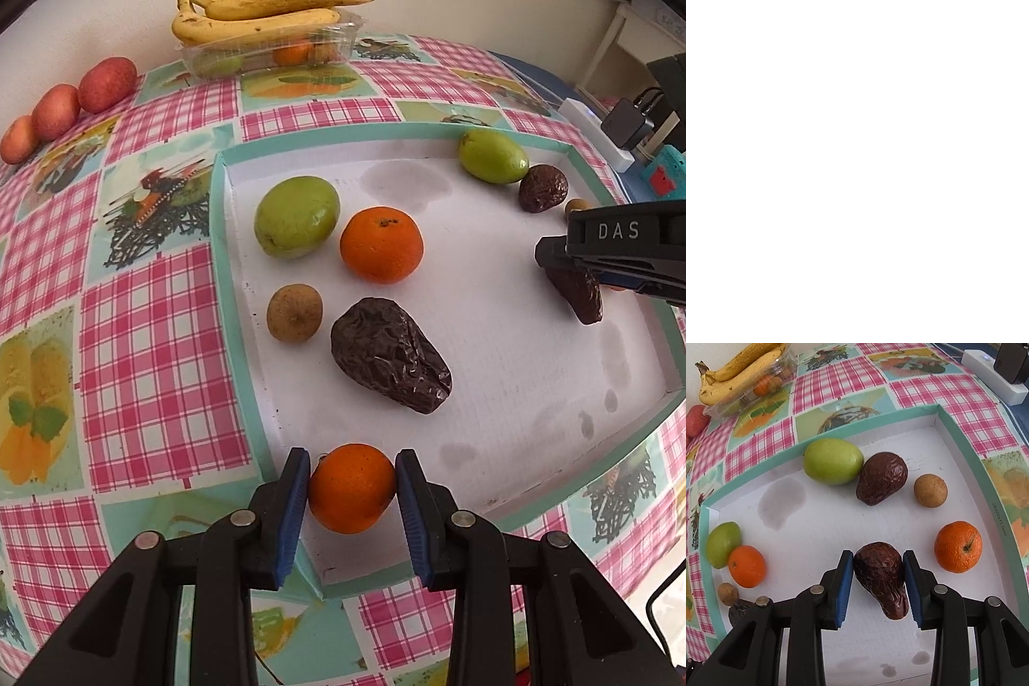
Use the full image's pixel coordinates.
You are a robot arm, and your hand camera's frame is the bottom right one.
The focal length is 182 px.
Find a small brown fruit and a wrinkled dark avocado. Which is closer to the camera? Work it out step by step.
Small brown fruit: pixel (930, 490), depth: about 12.7 cm
Wrinkled dark avocado: pixel (881, 579), depth: about 10.3 cm
Comparison: 10.3 < 12.7
Closer to the camera: wrinkled dark avocado
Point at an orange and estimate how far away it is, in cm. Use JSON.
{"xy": [958, 547], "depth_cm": 10.7}
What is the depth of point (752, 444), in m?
0.186
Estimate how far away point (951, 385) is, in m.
0.175
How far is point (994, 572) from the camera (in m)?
0.123
